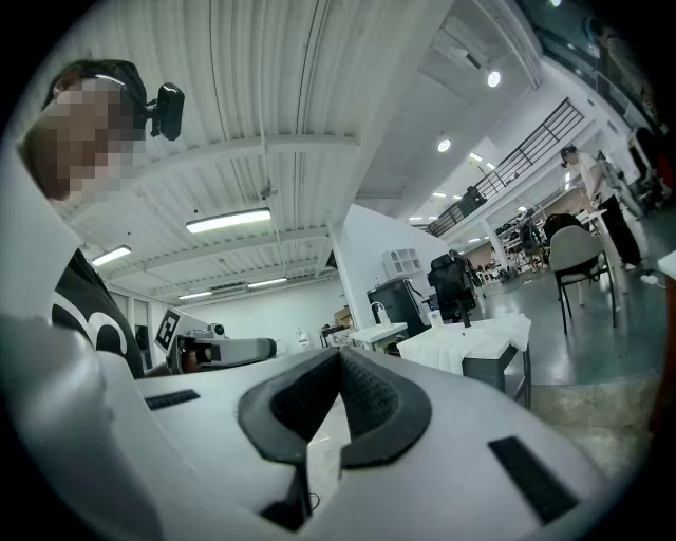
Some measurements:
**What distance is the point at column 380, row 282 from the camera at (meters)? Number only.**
3.56

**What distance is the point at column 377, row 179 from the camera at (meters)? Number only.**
6.42

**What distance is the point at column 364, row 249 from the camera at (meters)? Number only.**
3.80

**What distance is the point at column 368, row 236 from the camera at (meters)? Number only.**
4.00

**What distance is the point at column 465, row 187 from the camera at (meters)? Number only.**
5.38

